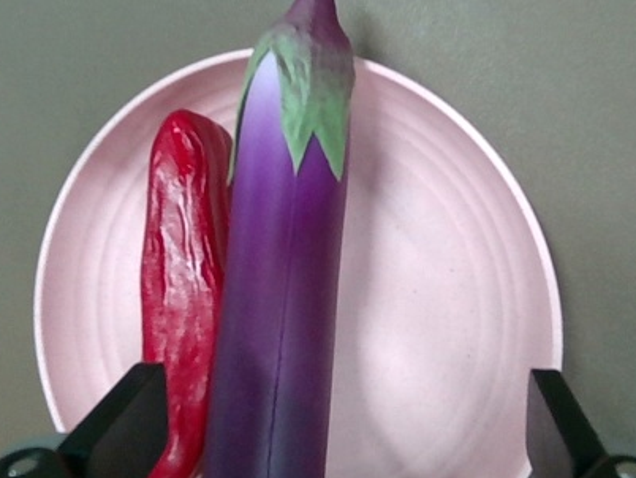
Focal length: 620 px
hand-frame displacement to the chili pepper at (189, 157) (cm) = left by 6.1, then up by 6.2, then forward by 6.2
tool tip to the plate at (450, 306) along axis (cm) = 6.3
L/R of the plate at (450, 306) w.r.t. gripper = right
